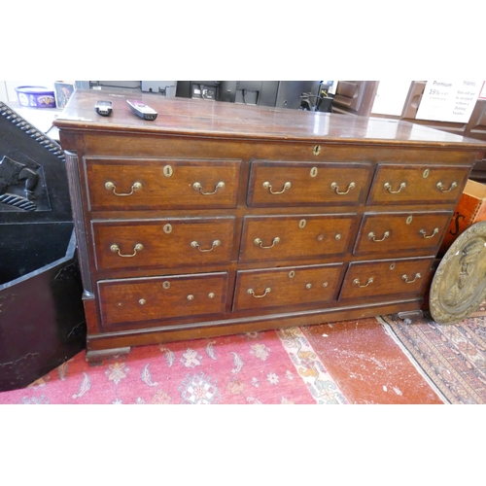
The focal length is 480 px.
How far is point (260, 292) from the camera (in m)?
1.700
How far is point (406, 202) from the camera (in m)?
1.680
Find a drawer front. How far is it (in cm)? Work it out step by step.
Pixel: (161, 184)
Edge pixels: (87, 184), (237, 184)
Apparent span = 237 − 87 = 150 px
Actual span ≈ 42.6 cm
Depth = focal length × actual span ÷ apparent span = 480 × 42.6 ÷ 150 = 136.3 cm
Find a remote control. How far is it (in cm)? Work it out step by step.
Pixel: (142, 109)
Edge pixels: (126, 100), (156, 118)
Apparent span = √((156 − 126)² + (118 − 100)²) = 35 px
Actual span ≈ 9.7 cm
Depth = focal length × actual span ÷ apparent span = 480 × 9.7 ÷ 35 = 133.0 cm
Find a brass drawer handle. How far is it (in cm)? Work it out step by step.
Pixel: (130, 192)
Edge pixels: (105, 187), (140, 189)
Apparent span = √((140 − 105)² + (189 − 187)²) = 35 px
Actual span ≈ 9.7 cm
Depth = focal length × actual span ÷ apparent span = 480 × 9.7 ÷ 35 = 133.0 cm
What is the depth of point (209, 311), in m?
1.682
